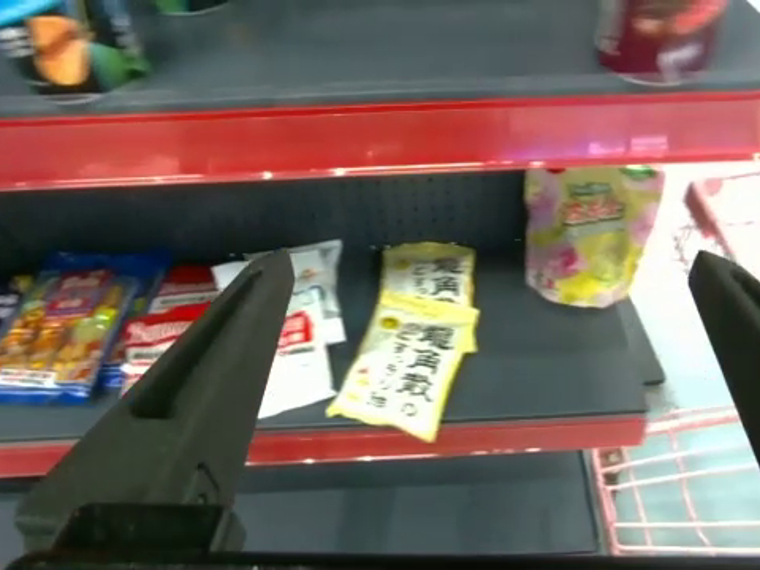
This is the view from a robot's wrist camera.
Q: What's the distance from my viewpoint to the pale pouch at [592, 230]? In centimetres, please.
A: 66.0
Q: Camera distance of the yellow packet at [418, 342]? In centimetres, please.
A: 65.5
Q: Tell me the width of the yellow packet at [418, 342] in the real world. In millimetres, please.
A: 122
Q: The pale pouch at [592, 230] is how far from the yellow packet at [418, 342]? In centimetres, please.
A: 26.1
